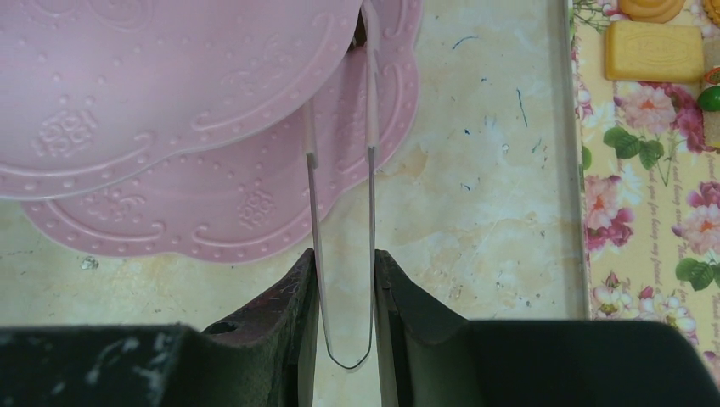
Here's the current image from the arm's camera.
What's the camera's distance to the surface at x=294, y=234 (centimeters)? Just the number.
20.5

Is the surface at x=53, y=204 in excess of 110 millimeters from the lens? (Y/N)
Y.

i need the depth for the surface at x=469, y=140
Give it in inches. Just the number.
8.8

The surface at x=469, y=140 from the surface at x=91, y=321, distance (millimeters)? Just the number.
243

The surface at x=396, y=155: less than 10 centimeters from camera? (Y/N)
N.

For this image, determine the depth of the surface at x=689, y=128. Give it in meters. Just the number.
0.225

